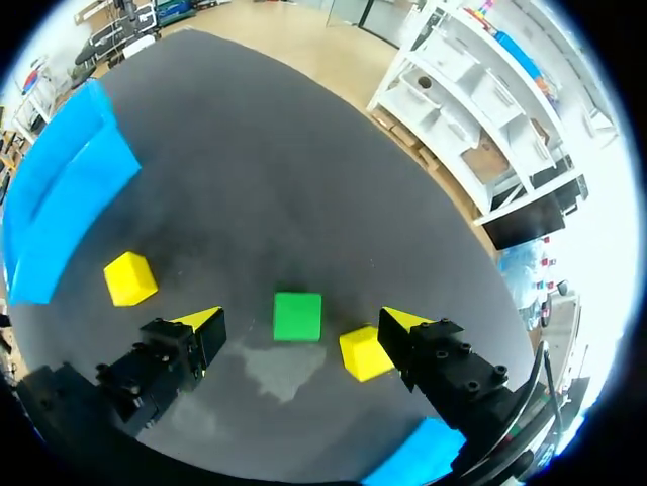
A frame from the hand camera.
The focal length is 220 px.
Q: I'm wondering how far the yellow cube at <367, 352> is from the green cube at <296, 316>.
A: approximately 54 millimetres
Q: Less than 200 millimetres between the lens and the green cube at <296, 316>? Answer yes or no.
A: yes
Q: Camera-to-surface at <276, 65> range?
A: approximately 223 millimetres
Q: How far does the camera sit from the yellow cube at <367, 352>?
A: approximately 124 millimetres
